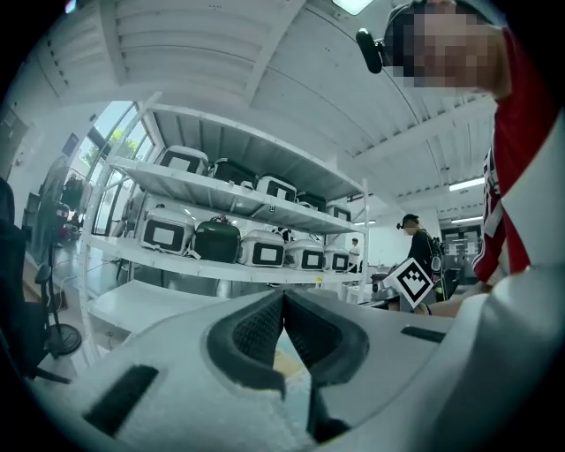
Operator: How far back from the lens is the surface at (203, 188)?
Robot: The camera is 69 cm from the surface at (203, 188).
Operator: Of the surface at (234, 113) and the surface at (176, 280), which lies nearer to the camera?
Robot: The surface at (234, 113).
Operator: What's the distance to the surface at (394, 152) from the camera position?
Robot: Roughly 146 cm from the viewpoint.
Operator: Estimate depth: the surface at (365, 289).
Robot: It's 149 cm away.
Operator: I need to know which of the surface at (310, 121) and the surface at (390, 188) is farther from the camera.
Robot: the surface at (390, 188)
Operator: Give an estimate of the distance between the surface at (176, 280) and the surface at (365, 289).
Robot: Looks like 332 cm.
